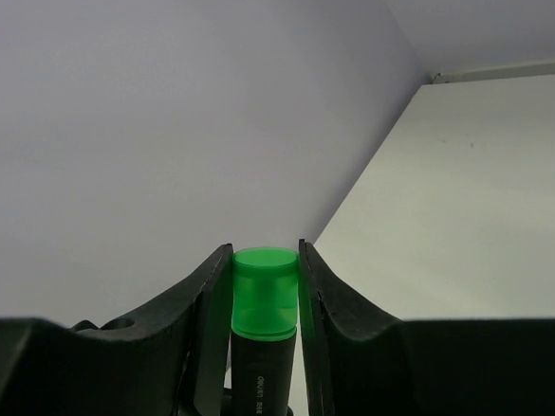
Prompt: If you measured from the camera, would the spot at pixel (474, 58) or the spot at pixel (344, 299) be closer?
Response: the spot at pixel (344, 299)

Prompt: How far does the spot at pixel (344, 299) sit from the spot at pixel (326, 39)?
Response: 0.622 m

Prompt: Which one is closer to the lens, the spot at pixel (326, 39) or the spot at pixel (44, 230), in this image?
Response: the spot at pixel (44, 230)

Prompt: How far does the camera sit from the spot at pixel (416, 291)?
Response: 0.482 m

